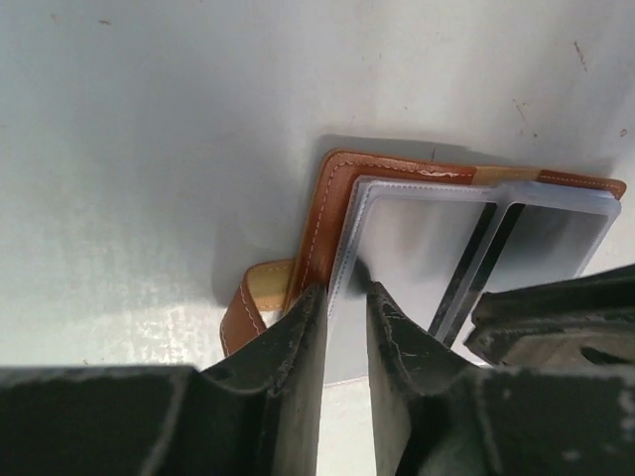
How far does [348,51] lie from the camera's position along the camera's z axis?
113 mm

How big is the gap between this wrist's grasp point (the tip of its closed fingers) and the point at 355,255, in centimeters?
1.3

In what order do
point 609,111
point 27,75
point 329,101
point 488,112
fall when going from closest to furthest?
point 27,75 → point 329,101 → point 488,112 → point 609,111

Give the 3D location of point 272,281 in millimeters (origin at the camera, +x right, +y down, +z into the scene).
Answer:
(-15, 14, 144)

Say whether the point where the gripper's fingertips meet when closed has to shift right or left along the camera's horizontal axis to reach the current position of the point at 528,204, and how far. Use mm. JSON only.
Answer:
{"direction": "right", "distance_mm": 72}

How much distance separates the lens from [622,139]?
182 millimetres

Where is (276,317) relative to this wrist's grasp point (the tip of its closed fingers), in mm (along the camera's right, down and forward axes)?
(-24, 11, 7)

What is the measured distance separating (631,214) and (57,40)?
26.5 centimetres

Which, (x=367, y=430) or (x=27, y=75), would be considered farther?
(x=367, y=430)

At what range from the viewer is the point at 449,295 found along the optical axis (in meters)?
0.178

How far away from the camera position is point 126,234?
11.7 cm

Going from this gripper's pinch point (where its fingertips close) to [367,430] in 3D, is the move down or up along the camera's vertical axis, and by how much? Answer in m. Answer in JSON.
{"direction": "down", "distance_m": 0.089}

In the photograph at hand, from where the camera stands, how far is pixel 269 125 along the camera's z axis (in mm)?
116

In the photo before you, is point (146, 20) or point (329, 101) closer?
point (146, 20)

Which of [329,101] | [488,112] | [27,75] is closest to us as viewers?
[27,75]

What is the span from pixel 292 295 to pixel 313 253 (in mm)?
18

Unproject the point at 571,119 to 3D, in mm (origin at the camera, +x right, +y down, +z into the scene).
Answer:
(101, -47, 161)

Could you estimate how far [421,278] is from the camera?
167mm

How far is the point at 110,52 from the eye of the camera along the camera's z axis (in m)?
0.093

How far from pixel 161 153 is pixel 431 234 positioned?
0.311 ft

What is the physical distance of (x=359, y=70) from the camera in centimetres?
11.7

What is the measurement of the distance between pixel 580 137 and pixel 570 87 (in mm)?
28

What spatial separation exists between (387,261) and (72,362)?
0.346 ft

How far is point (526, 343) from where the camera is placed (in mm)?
138

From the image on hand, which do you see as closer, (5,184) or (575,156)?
(5,184)

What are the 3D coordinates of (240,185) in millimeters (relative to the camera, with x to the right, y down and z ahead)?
(-21, -15, 122)

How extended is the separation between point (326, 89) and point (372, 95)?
1.5 centimetres
